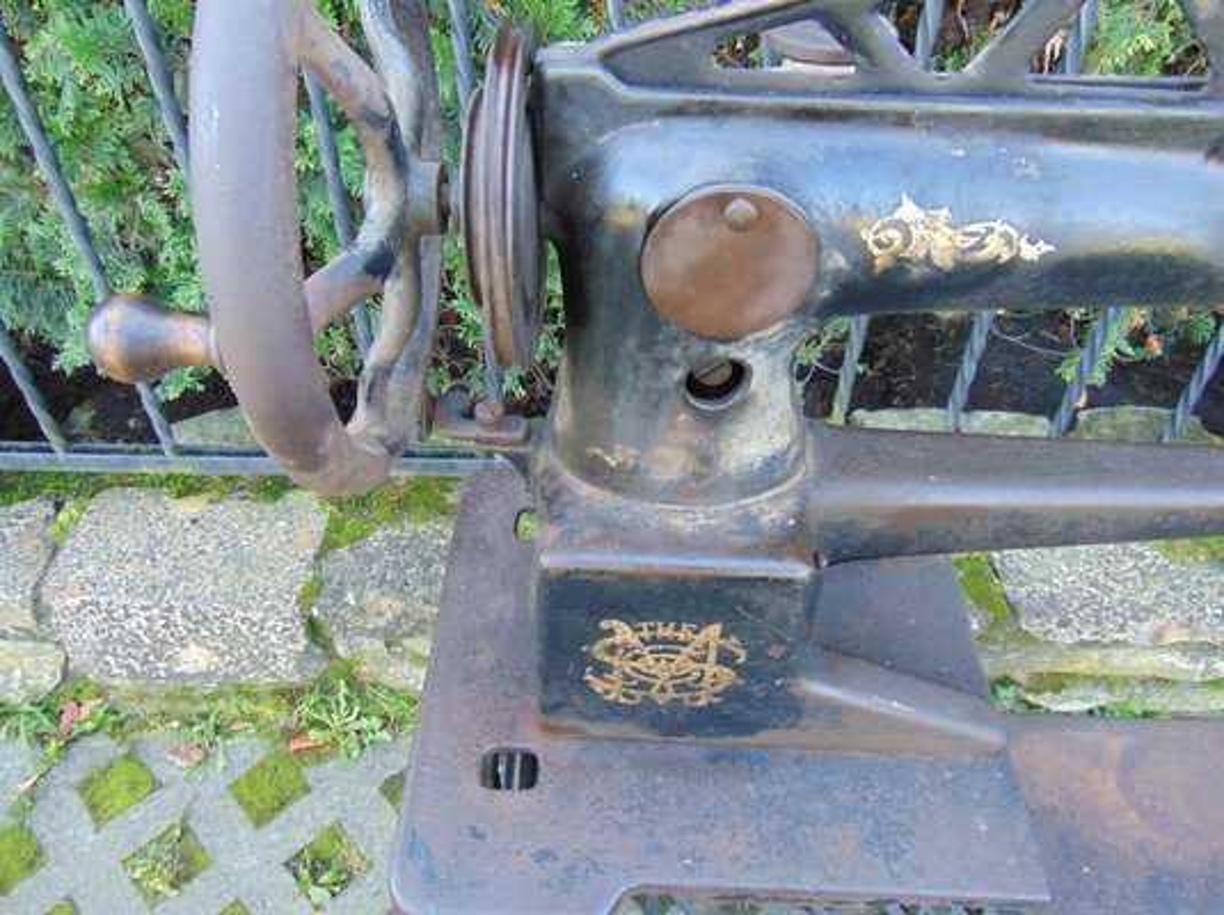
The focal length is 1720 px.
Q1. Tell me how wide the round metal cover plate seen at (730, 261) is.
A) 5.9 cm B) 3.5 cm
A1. A)

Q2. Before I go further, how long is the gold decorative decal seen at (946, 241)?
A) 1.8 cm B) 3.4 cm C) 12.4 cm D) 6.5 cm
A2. D)

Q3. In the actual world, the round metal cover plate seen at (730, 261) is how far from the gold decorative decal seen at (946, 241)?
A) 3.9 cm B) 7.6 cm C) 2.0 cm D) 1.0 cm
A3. B)

